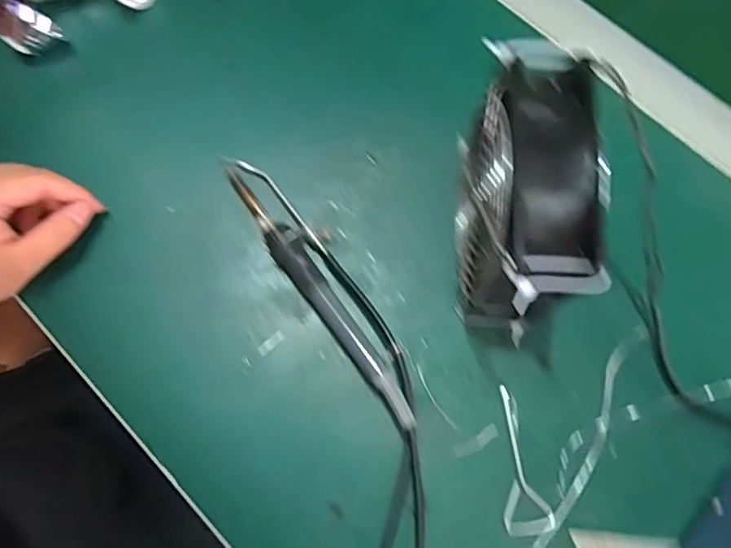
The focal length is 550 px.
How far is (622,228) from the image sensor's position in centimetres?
35.9

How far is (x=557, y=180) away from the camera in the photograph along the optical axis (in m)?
0.27

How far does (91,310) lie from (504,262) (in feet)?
0.88

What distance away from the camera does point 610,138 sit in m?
0.34

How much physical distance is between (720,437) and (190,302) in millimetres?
336

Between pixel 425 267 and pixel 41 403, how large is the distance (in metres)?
0.33

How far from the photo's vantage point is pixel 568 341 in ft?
1.18

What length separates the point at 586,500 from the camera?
0.33 m

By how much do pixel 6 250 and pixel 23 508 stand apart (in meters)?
0.18

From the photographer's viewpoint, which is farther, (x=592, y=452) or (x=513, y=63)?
(x=592, y=452)

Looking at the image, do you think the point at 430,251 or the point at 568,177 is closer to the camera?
the point at 568,177

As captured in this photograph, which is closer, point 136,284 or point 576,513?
point 576,513

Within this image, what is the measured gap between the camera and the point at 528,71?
0.919 ft

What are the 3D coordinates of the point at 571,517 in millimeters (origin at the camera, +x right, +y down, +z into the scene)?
(119, 142, 330)

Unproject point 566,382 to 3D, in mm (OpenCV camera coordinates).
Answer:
(124, 68, 353)

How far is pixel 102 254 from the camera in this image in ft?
1.22

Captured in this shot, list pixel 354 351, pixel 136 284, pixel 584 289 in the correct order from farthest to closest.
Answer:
pixel 136 284
pixel 354 351
pixel 584 289

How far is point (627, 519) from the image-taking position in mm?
331

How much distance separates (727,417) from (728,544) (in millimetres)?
70

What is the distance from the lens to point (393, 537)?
322 mm

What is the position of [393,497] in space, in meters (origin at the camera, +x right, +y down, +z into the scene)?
(0.016, 0.132, 0.329)

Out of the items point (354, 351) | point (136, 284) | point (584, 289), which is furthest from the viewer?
point (136, 284)

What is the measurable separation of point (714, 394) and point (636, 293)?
72 mm
